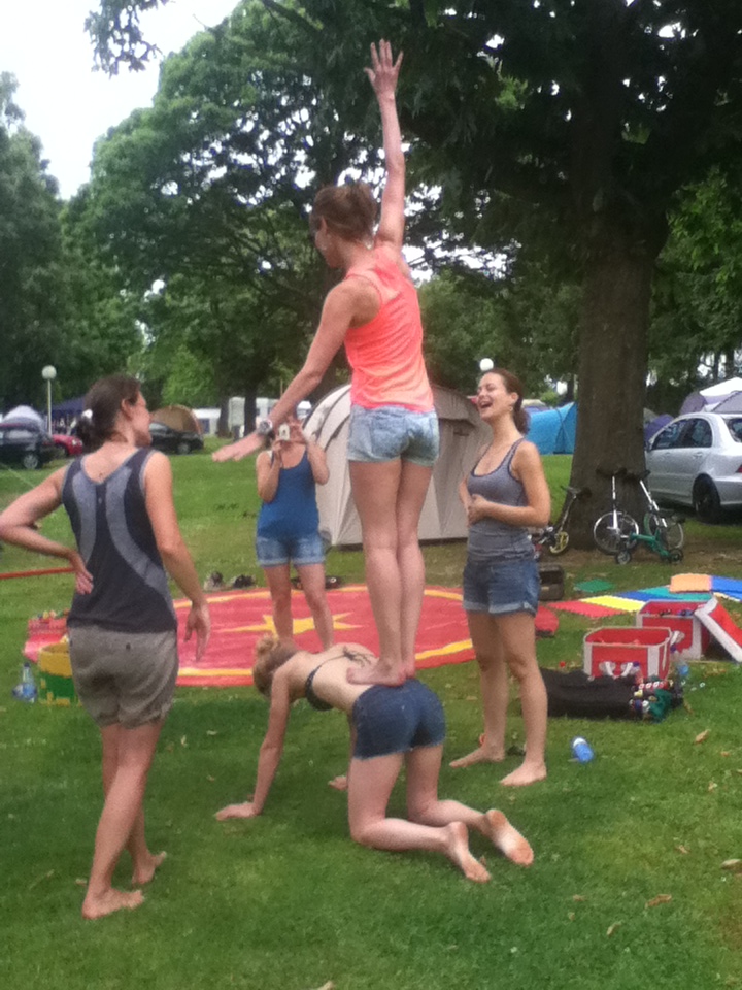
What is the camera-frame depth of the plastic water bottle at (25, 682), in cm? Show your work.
Opposite edges: (29, 663), (15, 699)
True span across the line of sight ~ 24.1 cm
Span in the image = sqrt((29 - 15)**2 + (699 - 663)**2) = 39 px
Focal length ~ 1160 px
Depth = focal length * true span / span in the image = 1160 * 24.1 / 39 = 716.8 cm
